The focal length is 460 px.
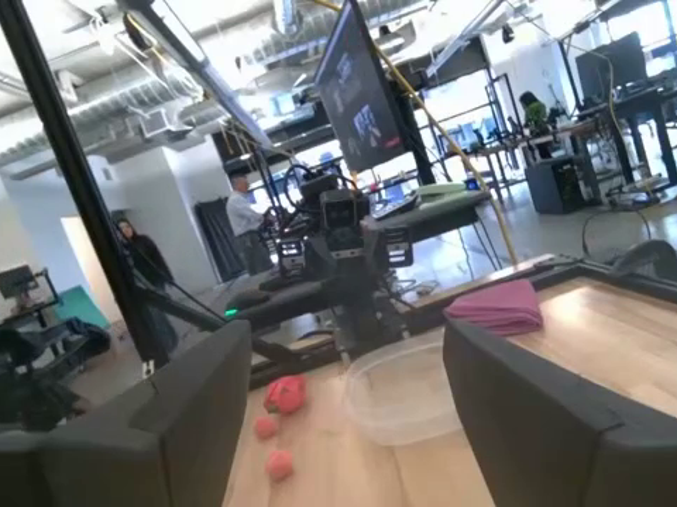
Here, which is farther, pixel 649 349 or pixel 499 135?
pixel 499 135

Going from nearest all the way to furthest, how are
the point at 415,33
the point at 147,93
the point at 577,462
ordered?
the point at 577,462 < the point at 147,93 < the point at 415,33

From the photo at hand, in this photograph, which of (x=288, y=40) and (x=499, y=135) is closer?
(x=288, y=40)

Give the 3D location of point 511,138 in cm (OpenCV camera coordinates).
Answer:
(177.8, -118.8, 483.1)

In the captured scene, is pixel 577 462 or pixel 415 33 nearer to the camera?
pixel 577 462

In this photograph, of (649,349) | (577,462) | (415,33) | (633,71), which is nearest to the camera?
(577,462)

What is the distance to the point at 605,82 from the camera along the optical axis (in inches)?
156.11

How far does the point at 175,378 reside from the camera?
72 mm

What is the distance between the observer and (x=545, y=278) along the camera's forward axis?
78.7 cm

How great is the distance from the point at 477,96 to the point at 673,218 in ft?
7.67

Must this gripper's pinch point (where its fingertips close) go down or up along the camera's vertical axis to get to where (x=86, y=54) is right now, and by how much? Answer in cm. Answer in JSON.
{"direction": "up", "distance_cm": 165.8}

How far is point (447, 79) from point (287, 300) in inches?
193.94

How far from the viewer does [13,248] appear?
4323 mm

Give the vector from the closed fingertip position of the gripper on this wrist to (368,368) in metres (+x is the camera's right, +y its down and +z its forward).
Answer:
(0.041, 0.157, 0.592)

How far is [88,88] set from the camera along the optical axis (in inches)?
154.42

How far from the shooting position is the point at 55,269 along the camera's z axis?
4.51m

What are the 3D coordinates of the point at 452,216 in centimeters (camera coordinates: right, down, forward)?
(26.3, -8.7, 108.6)

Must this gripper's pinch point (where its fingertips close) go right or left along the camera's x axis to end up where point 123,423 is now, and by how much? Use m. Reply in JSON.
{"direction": "left", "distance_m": 0.032}

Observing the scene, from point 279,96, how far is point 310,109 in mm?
364

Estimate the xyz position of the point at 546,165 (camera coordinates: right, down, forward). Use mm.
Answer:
(1874, -797, 4240)

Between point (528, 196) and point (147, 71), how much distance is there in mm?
3889

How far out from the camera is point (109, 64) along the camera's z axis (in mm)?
3860

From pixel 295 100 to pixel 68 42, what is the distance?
90.16 inches

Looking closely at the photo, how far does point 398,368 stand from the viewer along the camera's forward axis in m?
0.67

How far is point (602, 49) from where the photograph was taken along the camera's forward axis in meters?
3.95

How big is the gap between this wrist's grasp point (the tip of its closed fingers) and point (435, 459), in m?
0.39

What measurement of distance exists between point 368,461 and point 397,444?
0.04 meters
